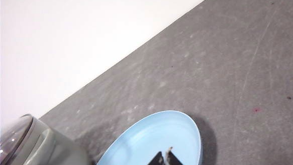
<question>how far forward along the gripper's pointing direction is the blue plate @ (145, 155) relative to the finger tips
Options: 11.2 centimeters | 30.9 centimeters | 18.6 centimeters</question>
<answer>18.6 centimeters</answer>
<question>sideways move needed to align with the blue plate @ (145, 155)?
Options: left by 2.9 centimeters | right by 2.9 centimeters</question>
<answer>left by 2.9 centimeters</answer>
